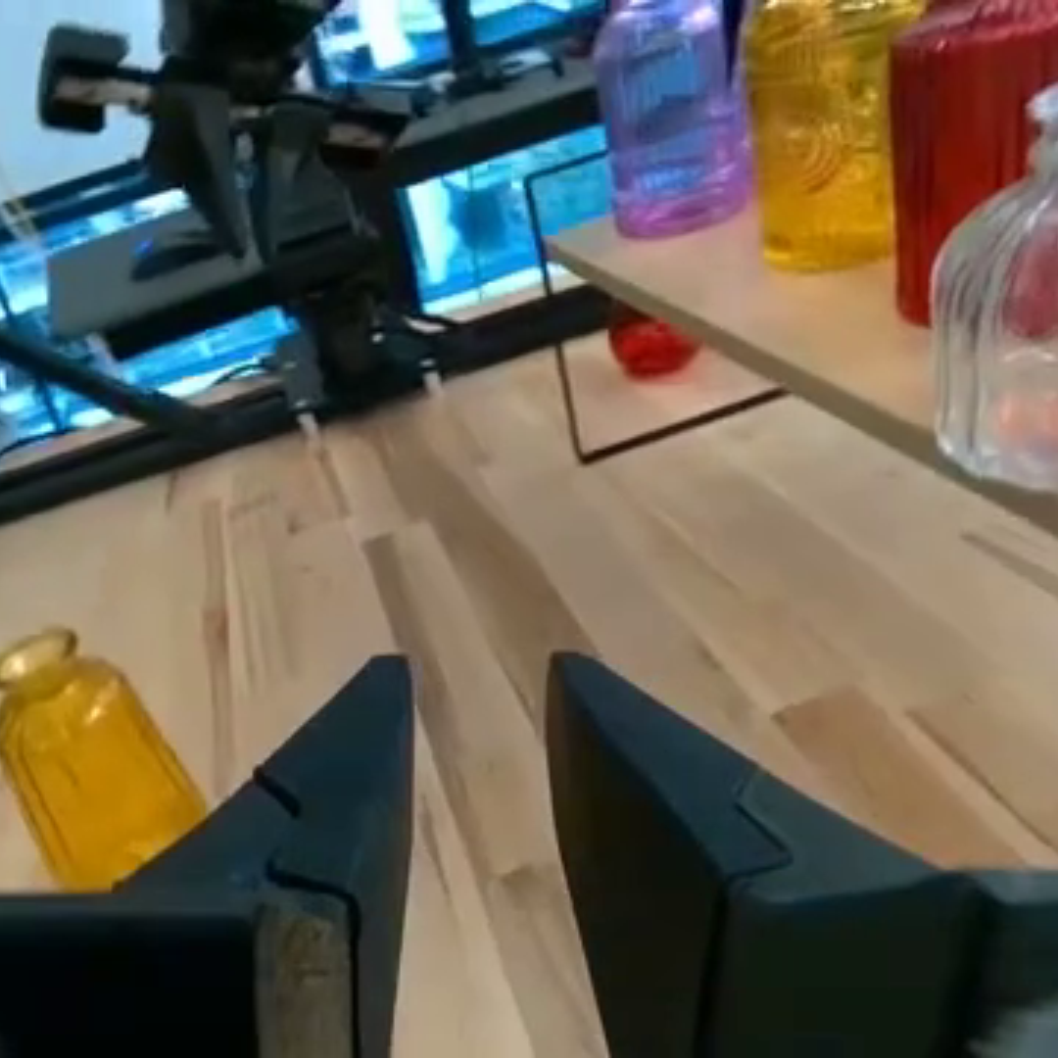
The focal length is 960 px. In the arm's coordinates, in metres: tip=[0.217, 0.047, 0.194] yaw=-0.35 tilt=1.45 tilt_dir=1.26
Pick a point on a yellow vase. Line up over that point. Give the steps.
Yellow vase: at (107, 792)
Where the gripper would land: below the image
Gap right in the image ~ -0.168 m
Gap up in the image ~ 0.188 m
Image right, in the arm's axes = (cos(yaw), sin(yaw)) = (cos(-0.35), sin(-0.35)) = (0.939, -0.343)
Image up, in the arm's axes = (-sin(yaw), cos(yaw)) = (0.343, 0.939)
Move = gap right * image right + gap up * image up = -0.168 * (0.939, -0.343) + 0.188 * (0.343, 0.939) = (-0.093, 0.234) m
Target = tip + move = (0.217, 0.047) + (-0.093, 0.234) = (0.124, 0.281) m
Distance to move = sqrt((-0.093)**2 + 0.234**2) = 0.252 m
Already lined up (within 0.02 m)? 0.252 >= 0.02, so no
